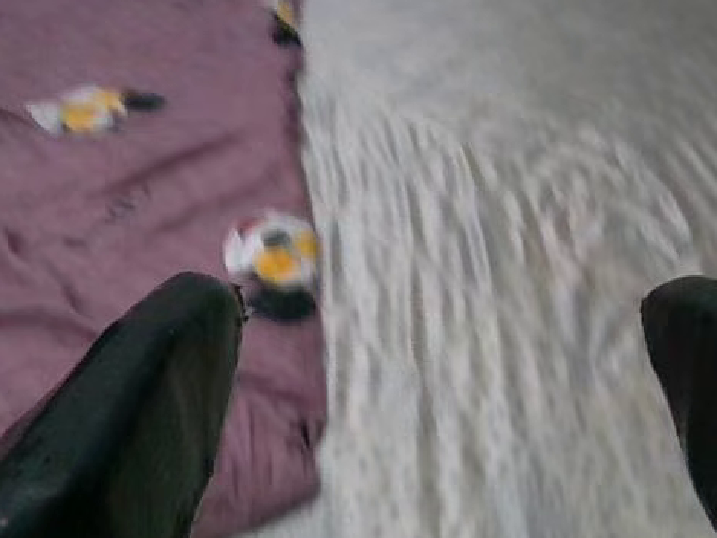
How far does the spot at pixel (x=314, y=90) lie from the point of view of this shot? Report lengths in inches.
31.8 inches
Please verify whether the lens is less than 10 inches from the spot at pixel (x=431, y=367). Answer yes or no.
no
In this photo, does the spot at pixel (x=665, y=161) lie less than 60 inches from the point the shot was taken from? Answer yes or no.
yes
If I'm looking through this camera, how far away is the spot at pixel (x=691, y=132)? Report lengths in inches.
28.8 inches
Find the distance between the spot at pixel (x=612, y=25) and the camera. Report lengths in inches.
37.2 inches
how far apart the spot at pixel (x=691, y=132) and the spot at pixel (x=612, y=25)
Report lengths in inches.
11.9 inches
